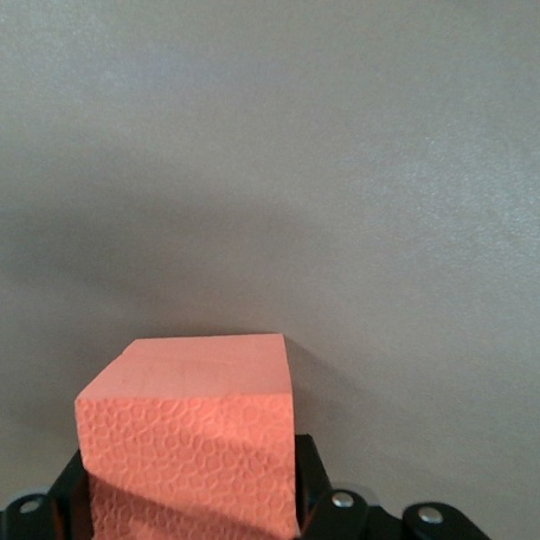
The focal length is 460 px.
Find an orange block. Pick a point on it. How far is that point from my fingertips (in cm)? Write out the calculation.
Where the fingertips would meet: at (200, 452), depth ≈ 16.4 cm
Orange block: at (186, 419), depth ≈ 12.4 cm
Forward = object depth - fingertip depth = 12.4 - 16.4 = -4.0 cm
Right of the fingertips ≈ -0.1 cm
Down from the fingertips ≈ -2.4 cm
Straight-line distance = √(forward² + right² + down²) = √((-4.0)² + (-0.1)² + (-2.4)²) = 4.7 cm
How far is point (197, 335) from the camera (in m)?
0.182
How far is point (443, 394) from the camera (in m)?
0.172
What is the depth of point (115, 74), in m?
0.170
